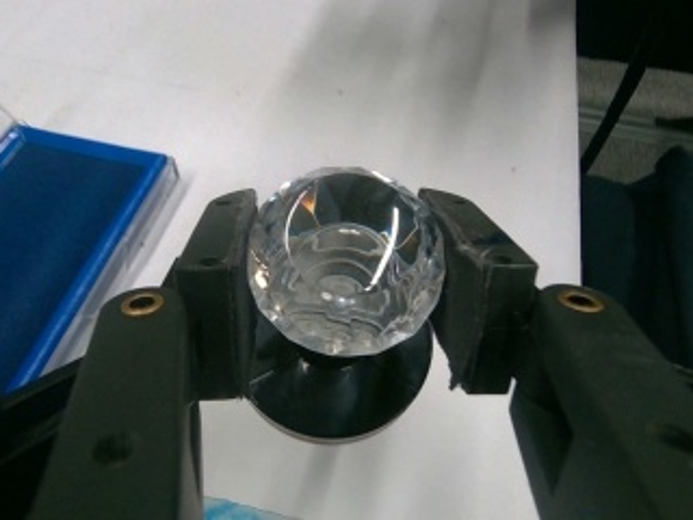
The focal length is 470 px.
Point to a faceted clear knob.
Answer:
(345,261)

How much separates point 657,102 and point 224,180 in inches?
54.73

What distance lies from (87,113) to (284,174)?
0.12 meters

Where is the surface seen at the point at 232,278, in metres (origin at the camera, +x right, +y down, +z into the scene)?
(-0.019, 0.003, 0.077)

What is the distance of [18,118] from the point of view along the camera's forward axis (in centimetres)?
24.6

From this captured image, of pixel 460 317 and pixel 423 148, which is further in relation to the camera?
pixel 423 148

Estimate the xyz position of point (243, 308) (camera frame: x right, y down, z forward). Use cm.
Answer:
(-1.9, 0.9, 8.4)

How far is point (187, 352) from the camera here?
0.07 meters

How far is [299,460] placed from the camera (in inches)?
6.45

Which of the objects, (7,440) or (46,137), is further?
(46,137)

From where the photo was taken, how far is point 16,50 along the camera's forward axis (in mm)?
278

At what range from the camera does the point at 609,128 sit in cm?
40.1

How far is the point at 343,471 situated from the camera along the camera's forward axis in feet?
0.54

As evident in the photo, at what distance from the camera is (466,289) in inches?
3.27

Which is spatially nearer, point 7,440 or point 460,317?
point 7,440

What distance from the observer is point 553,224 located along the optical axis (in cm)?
22.6

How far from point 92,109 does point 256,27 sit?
11.7 cm

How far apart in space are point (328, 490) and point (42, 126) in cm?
23.5
